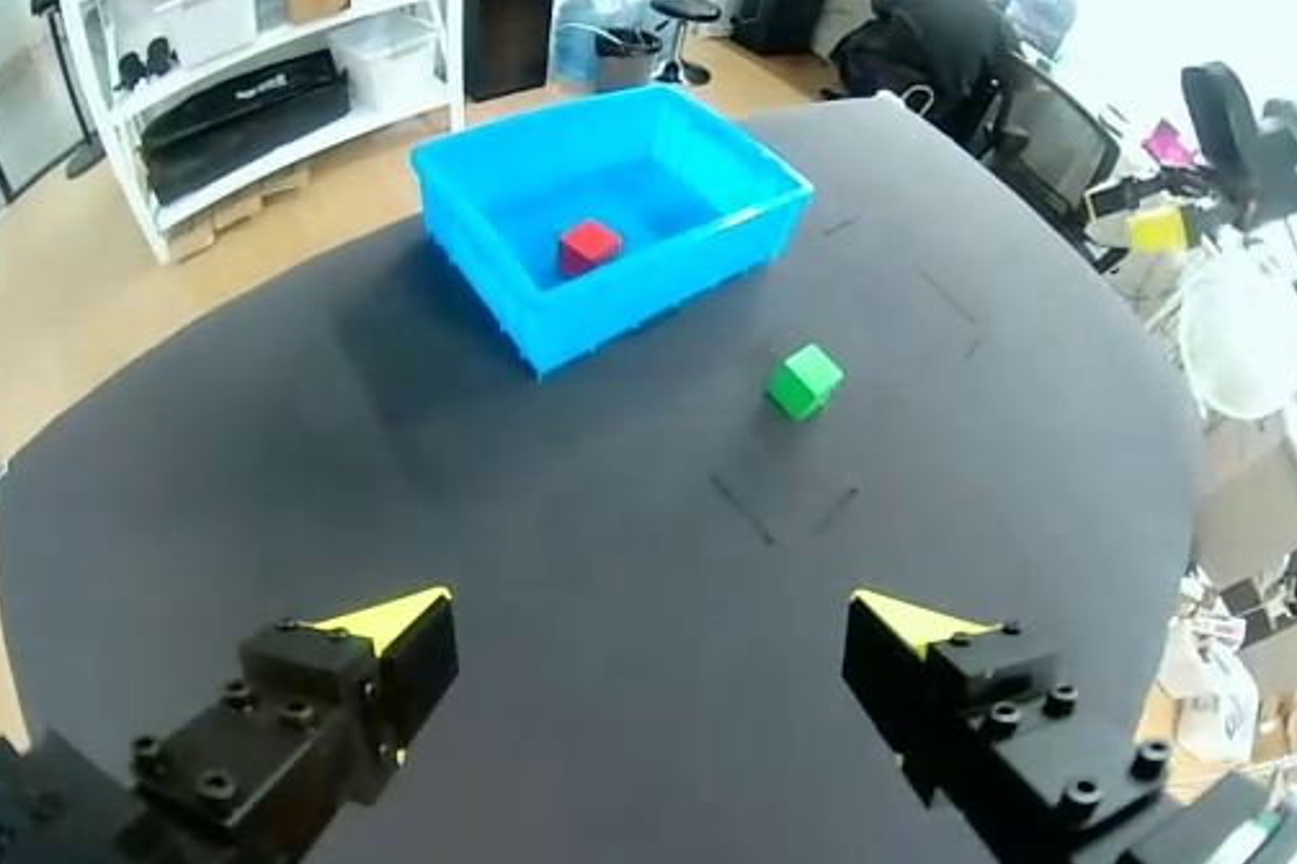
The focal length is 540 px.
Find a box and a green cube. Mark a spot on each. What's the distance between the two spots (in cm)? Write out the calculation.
Box: pixel (576, 310), depth ≈ 28.0 cm
Green cube: pixel (803, 382), depth ≈ 30.7 cm
Difference across the image ≈ 13.3 cm
Depth difference = 30.7 - 28.0 = 2.7 cm
Straight-line distance = √(difference across the image² + depth difference²) = √(13.3² + 2.7²) = 13.6 cm
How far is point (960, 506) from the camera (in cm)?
31.2
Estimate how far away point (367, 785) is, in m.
0.061
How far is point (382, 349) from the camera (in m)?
0.306
